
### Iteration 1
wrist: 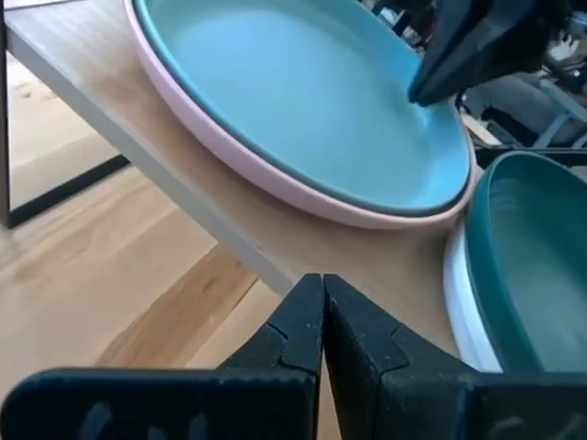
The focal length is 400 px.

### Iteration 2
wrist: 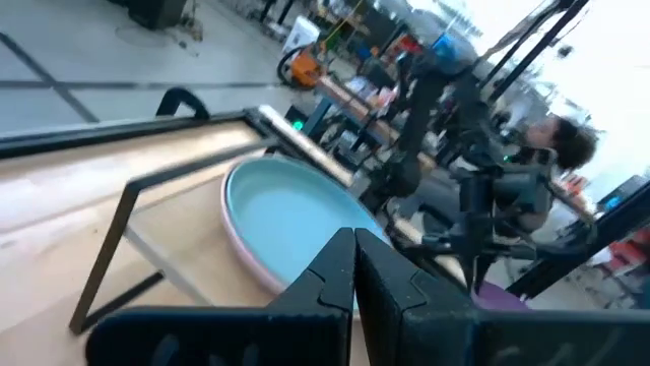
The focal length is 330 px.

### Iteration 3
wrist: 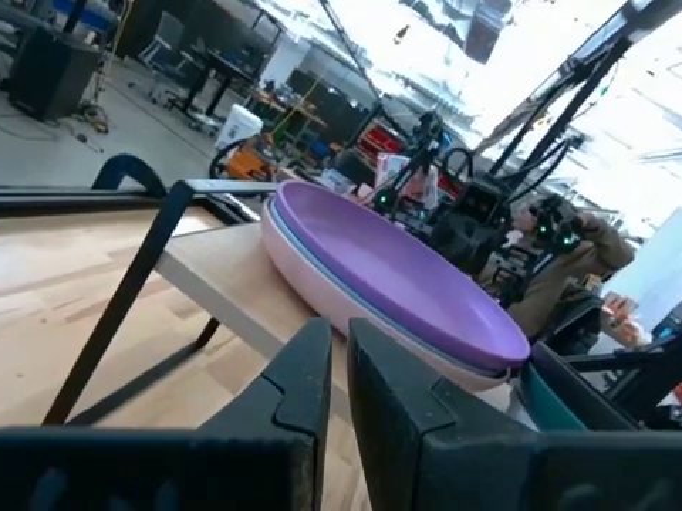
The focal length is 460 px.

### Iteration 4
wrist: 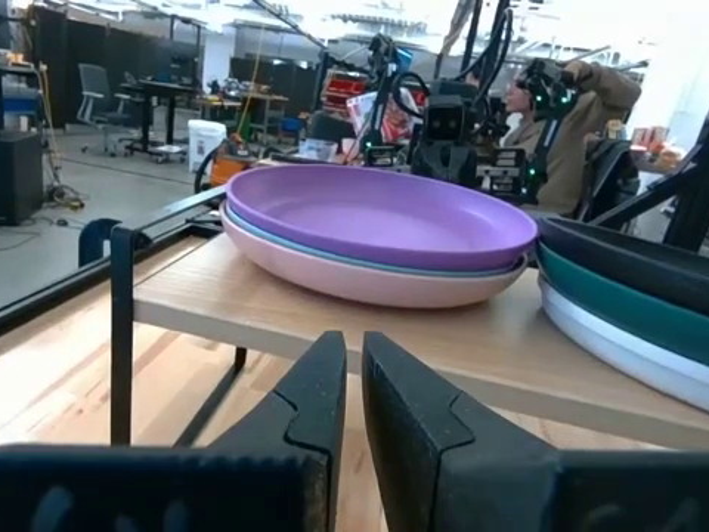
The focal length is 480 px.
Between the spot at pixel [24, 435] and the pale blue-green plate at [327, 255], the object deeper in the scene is the spot at pixel [24, 435].
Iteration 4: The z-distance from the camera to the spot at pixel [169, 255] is 68 cm.
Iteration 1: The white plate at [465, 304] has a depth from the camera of 17 cm.
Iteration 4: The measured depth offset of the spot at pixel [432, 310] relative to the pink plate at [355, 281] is 4 cm.
